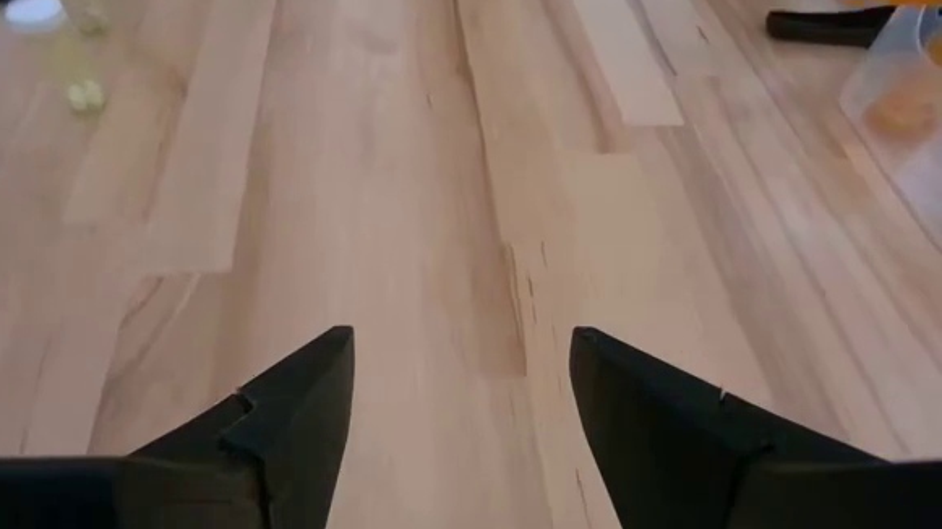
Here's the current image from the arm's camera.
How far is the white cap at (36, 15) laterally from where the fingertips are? left 21.1 cm
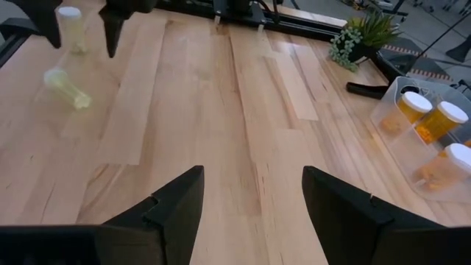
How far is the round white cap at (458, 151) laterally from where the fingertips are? right 28.7 cm
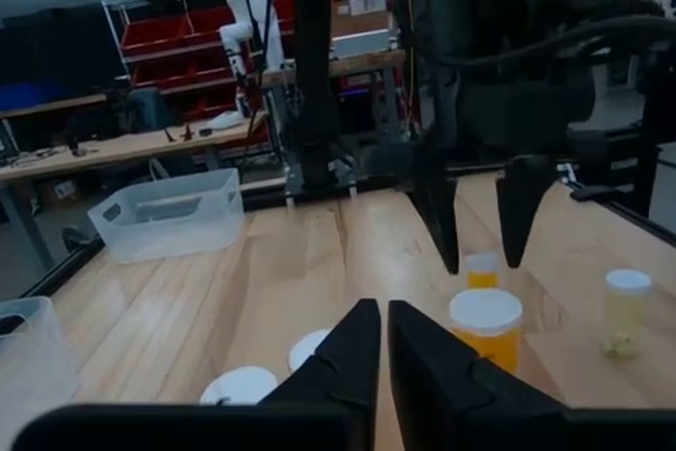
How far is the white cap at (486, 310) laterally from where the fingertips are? right 7.8 cm
